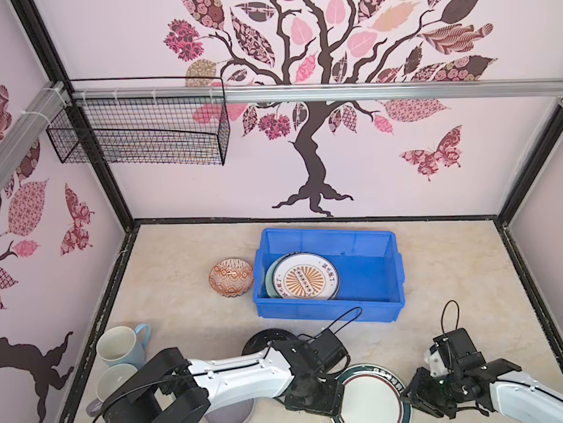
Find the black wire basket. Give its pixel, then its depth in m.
(91, 130), 0.994 m
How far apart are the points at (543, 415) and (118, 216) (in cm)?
115.9
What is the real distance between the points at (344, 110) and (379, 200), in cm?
33.3
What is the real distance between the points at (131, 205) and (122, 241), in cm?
11.7
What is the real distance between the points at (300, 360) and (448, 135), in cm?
77.3
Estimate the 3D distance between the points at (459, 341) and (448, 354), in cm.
3.4
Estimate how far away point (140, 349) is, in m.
0.93
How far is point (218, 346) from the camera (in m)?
0.93
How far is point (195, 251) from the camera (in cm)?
116.4
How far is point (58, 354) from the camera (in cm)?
93.4
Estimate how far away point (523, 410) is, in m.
0.57
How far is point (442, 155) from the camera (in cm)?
113.1
